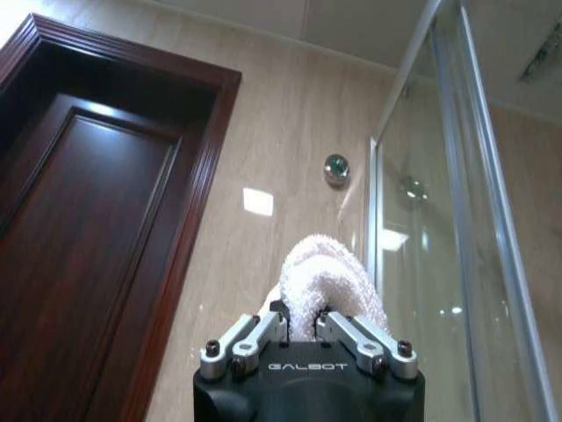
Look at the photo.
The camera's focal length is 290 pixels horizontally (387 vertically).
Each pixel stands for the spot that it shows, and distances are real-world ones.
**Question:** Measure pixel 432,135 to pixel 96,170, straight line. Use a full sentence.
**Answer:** From pixel 432,135 to pixel 96,170 it is 107.2 cm.

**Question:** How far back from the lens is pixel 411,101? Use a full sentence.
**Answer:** The estimated depth of pixel 411,101 from the camera is 83.2 cm.

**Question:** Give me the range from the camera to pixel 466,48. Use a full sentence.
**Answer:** From where the picture was taken, pixel 466,48 is about 62.9 cm away.

